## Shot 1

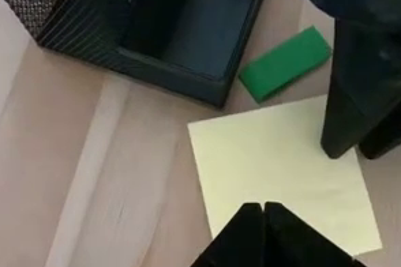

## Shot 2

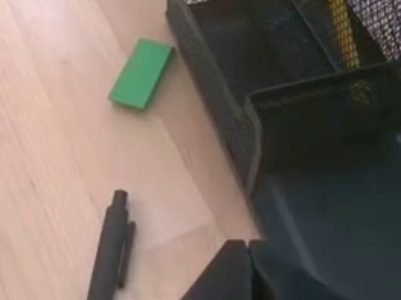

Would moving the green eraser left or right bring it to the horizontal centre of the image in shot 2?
right

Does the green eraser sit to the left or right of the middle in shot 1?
right

